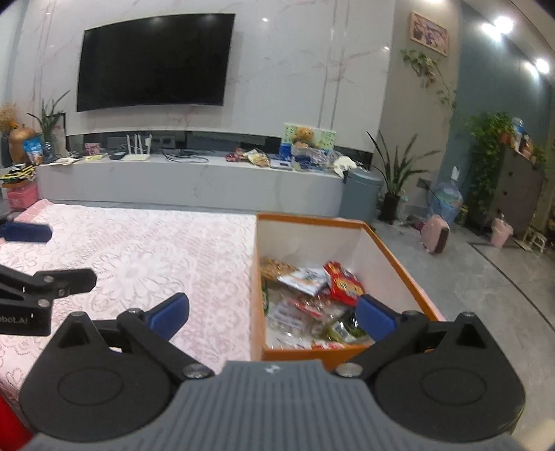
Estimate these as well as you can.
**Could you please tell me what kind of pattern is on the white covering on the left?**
It has a small reddish floral-looking pattern.

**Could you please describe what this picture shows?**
It shows a room seen from above a patterned white surface, with an open box of packaged items in front of black gripper parts, and a long cabinet, a wall-mounted screen and plants in the background.

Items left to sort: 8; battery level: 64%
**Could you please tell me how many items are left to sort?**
There are 8 items left to sort.

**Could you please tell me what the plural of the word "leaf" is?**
The plural of "leaf" is "leaves".

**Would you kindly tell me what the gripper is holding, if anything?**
The gripper does not appear to be holding anything.

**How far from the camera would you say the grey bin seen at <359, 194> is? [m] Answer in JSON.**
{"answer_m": 1.56}

